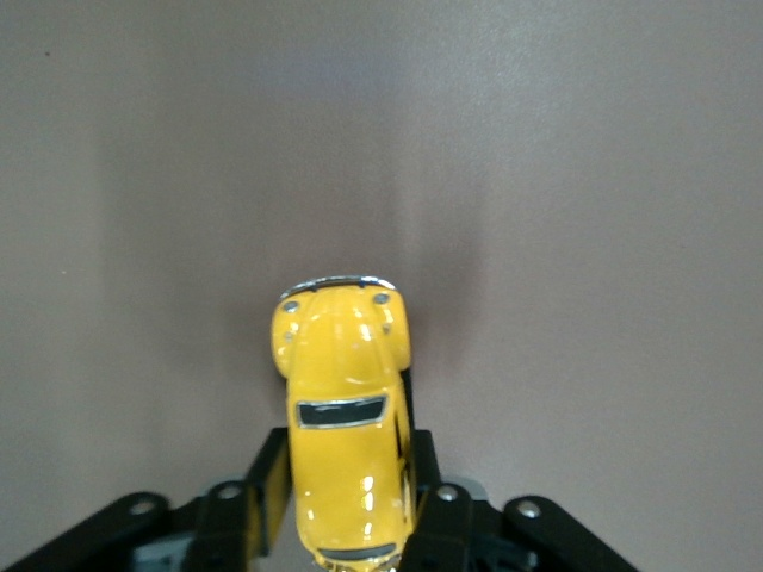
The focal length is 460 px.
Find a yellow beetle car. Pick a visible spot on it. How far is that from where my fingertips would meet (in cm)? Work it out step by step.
Where the fingertips would meet: at (354, 455), depth ≈ 16.4 cm
Yellow beetle car: at (340, 327), depth ≈ 14.0 cm
Ahead = object depth - fingertip depth = 14.0 - 16.4 = -2.4 cm
Right of the fingertips ≈ -0.3 cm
Down from the fingertips ≈ -4.8 cm
Distance = sqrt(ahead^2 + right^2 + down^2) = sqrt((-2.4)^2 + (-0.3)^2 + (-4.8)^2) = 5.4 cm
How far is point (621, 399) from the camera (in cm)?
17.0
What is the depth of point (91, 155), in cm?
16.2
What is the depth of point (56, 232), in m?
0.17
